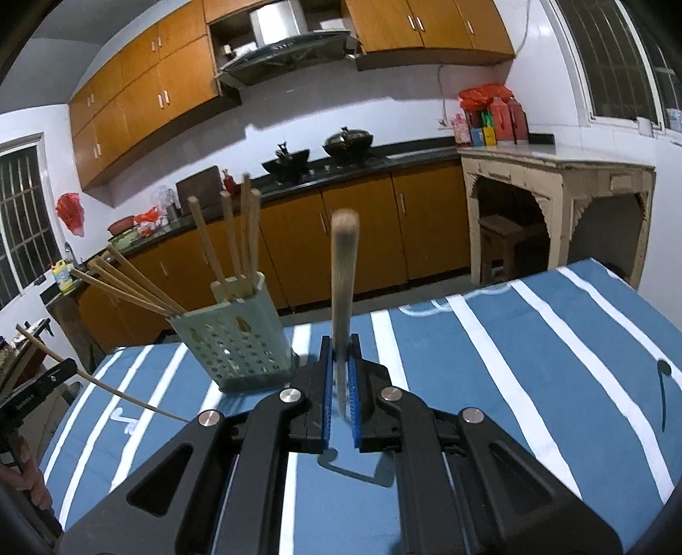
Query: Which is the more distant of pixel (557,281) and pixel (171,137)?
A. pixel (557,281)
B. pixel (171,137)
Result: B
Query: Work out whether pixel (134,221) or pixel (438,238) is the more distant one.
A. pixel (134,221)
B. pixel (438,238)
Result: A
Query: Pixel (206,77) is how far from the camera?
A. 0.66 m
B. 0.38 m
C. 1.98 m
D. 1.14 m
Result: D
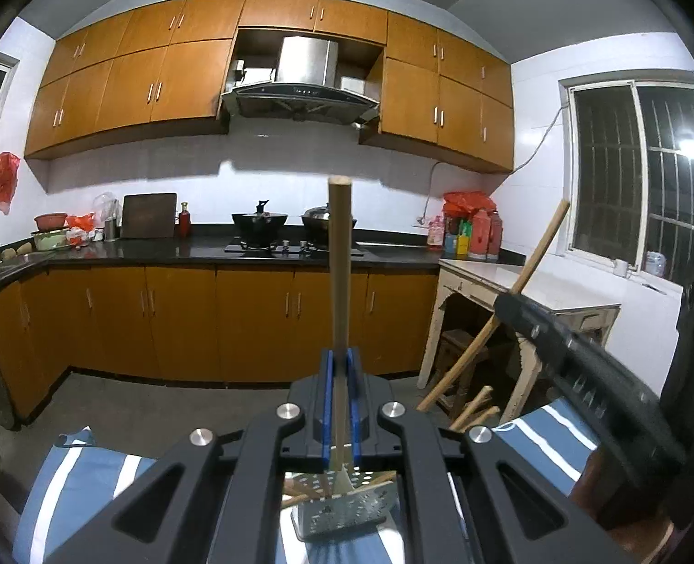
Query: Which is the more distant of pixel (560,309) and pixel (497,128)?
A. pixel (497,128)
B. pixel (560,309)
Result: A
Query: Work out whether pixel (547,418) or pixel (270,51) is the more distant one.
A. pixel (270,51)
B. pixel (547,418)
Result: A
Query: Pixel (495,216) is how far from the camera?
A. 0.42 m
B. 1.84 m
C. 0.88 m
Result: B
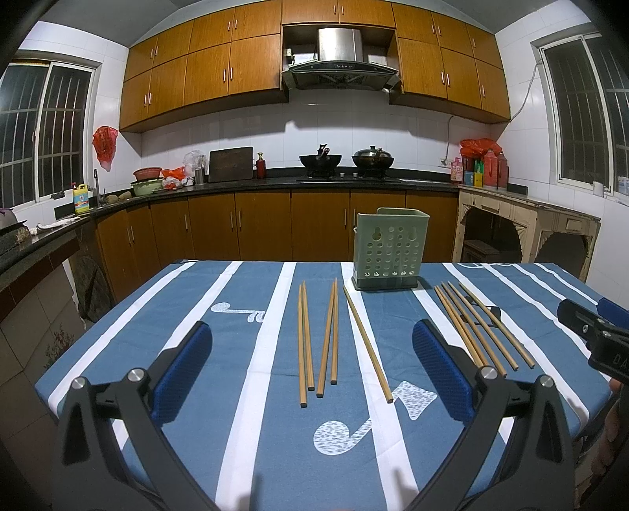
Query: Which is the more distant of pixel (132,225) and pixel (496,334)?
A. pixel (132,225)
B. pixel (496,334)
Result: A
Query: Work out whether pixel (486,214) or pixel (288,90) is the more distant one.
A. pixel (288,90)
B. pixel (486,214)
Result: A
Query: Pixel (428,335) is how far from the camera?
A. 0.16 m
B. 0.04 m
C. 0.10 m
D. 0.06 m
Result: C
